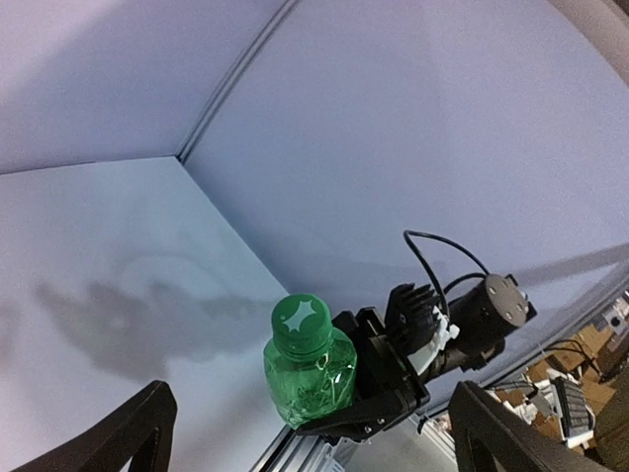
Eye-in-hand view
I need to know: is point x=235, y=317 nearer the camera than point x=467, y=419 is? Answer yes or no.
No.
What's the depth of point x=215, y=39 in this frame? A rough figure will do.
~663 millimetres.
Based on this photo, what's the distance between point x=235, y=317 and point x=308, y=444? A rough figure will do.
~294 millimetres.
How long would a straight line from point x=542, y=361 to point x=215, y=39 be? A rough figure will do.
~1090 millimetres.
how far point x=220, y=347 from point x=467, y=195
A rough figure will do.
~591 millimetres.
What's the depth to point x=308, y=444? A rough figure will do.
~551 millimetres.
